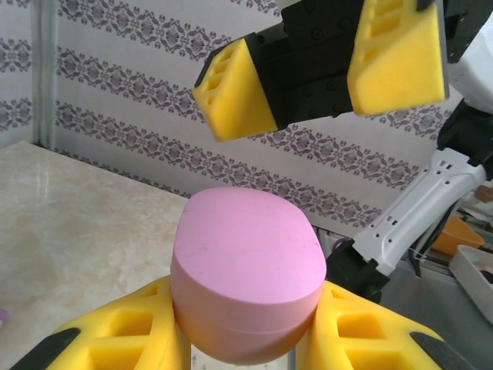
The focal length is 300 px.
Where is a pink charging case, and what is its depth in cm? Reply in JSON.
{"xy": [249, 262], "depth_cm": 6.9}
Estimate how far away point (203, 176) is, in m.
0.794
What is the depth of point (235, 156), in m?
0.759
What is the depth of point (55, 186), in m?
0.628
